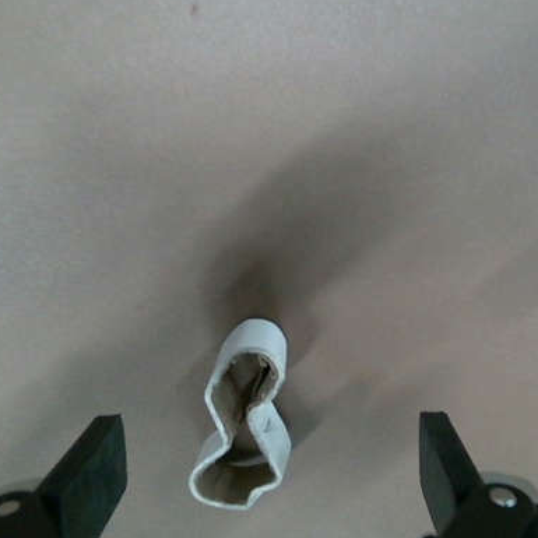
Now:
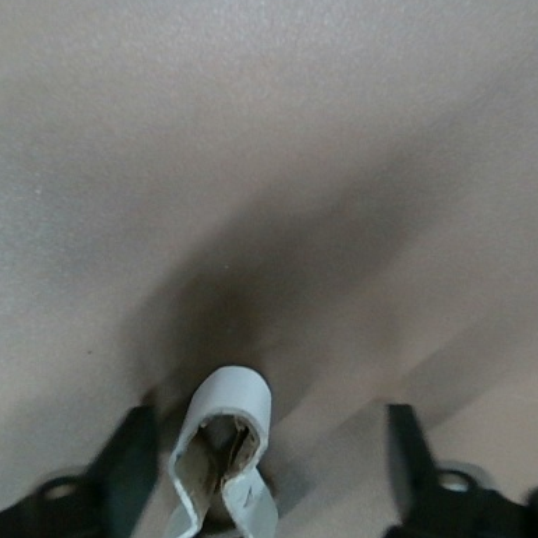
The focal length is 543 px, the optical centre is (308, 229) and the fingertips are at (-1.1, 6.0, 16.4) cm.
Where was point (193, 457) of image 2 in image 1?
[223, 392]
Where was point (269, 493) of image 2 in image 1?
[284, 427]
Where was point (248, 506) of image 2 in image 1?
[267, 432]
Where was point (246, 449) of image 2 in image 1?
[267, 384]
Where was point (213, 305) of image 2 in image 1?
[240, 268]
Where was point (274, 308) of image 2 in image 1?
[290, 270]
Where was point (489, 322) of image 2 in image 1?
[465, 285]
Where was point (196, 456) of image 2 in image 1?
[225, 391]
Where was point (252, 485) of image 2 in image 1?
[270, 417]
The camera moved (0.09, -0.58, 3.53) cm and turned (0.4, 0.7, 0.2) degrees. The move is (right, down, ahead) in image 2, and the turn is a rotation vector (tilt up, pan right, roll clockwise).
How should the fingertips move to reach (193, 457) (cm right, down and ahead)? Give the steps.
Same point in image 1: (223, 392)
Lens distortion: small
Without the rotation = (223, 392) rotated by (-0.4, -0.7, -0.2) degrees = (217, 397)
Disparity in y = 397 − 457 = -60 px
Pixels from centre = 397 − 229 = 168 px
Depth = (focal length × move down − pixels from centre × move ahead) / disparity = (543 × (-0.58) − 168 × 3.53) / (-60) = (-314.94 − 593.04) / (-60) = -907.98 / (-60) = 15.1 cm
Right of the camera = (x − centre x) × depth / focal length = (193 − 308) × 15.1 / 543 = -3.2 cm
Down from the camera = (y − centre y) × depth / focal length = (457 − 229) × 15.1 / 543 = 6.3 cm
From the fingertips = (right, down, depth) − fingertips = (-3.2, 6.3, 15.1) − (-1.1, 6.0, 16.4) = (-2.1, 0.3, -1.3) cm
Would closing now pinch that exact spot? maybe
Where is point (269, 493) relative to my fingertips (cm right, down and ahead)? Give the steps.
Same point in image 1: (284, 427)
Lens distortion: small
Without the rotation = (284, 427) rotated by (-0.4, -0.7, -0.2) degrees = (278, 432)
Disparity in y = 432 − 493 = -61 px
Pixels from centre = 432 − 229 = 203 px
Depth = (focal length × move down − pixels from centre × move ahead) / disparity = (543 × (-0.58) − 203 × 3.53) / (-61) = (-314.94 − 716.59) / (-61) = -1031.53 / (-61) = 16.9 cm
Right of the camera = (x − centre x) × depth / focal length = (269 − 308) × 16.9 / 543 = -1.2 cm
Down from the camera = (y − centre y) × depth / focal length = (493 − 229) × 16.9 / 543 = 8.2 cm
From the fingertips = (right, down, depth) − fingertips = (-1.2, 8.2, 16.9) − (-1.1, 6.0, 16.4) = (-0.1, 2.2, 0.5) cm
Would closing now pinch that exact spot? no
